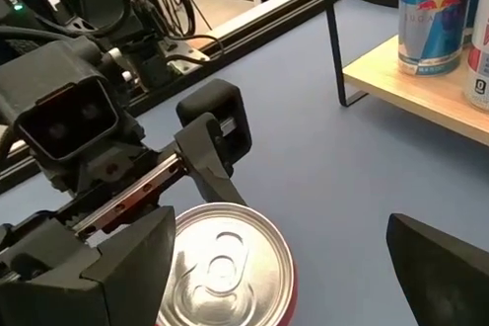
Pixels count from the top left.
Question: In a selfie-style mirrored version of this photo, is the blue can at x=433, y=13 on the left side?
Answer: Yes

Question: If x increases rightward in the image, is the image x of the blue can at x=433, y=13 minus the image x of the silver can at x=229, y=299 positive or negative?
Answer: Positive

